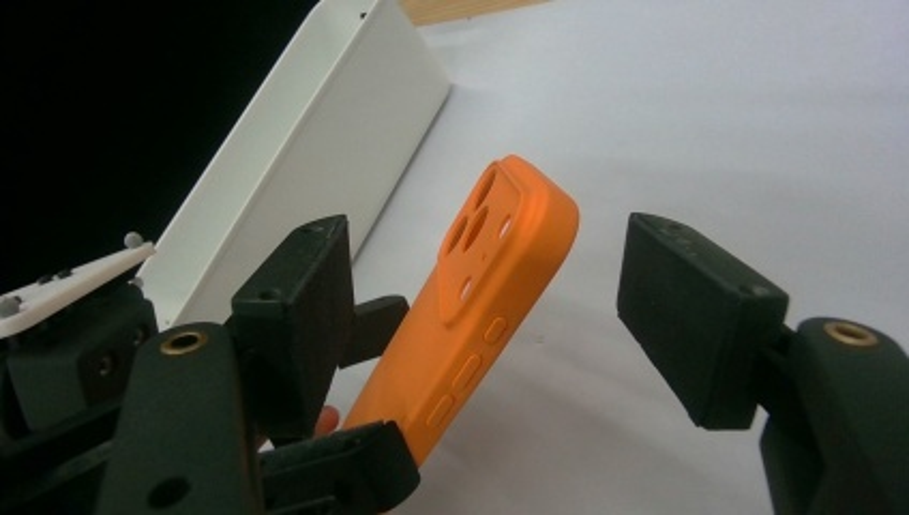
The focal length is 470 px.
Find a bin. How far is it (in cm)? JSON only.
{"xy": [311, 149], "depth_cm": 30.6}
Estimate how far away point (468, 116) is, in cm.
35.6
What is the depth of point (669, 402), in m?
0.190
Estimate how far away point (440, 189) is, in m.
0.336
